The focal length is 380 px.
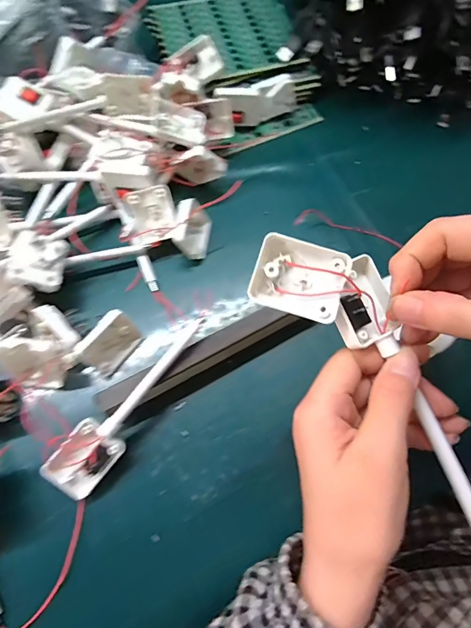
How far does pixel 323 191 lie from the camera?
1.325 ft

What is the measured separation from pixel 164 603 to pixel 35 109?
432 millimetres

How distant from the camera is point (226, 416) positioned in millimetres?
312

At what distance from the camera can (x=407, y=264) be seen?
192mm

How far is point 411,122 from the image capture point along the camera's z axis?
442 mm

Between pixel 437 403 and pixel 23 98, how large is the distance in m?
0.43

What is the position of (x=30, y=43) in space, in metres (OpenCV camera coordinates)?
(-0.217, -0.287, 0.412)

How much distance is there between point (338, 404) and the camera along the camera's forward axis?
0.20 metres

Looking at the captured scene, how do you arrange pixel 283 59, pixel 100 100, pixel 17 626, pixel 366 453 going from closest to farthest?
pixel 366 453 → pixel 17 626 → pixel 100 100 → pixel 283 59

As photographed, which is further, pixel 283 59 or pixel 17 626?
pixel 283 59

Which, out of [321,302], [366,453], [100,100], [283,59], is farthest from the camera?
[283,59]

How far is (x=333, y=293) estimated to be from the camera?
202mm

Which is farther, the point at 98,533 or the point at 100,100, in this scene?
the point at 100,100

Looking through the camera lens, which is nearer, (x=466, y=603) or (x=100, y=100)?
(x=466, y=603)

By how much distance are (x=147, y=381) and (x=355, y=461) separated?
0.548ft

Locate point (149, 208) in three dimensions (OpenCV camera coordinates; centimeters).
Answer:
(-7.9, -9.9, 35.9)

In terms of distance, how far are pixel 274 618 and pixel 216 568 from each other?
0.09 meters

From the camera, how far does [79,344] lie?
0.31m

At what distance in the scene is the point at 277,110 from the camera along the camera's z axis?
1.421 feet

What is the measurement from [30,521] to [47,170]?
1.008 feet

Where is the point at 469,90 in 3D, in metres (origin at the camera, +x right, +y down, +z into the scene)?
(0.283, -0.269, 0.446)

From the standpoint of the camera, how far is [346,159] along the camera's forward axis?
0.42m

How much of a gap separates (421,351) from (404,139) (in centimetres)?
33.2
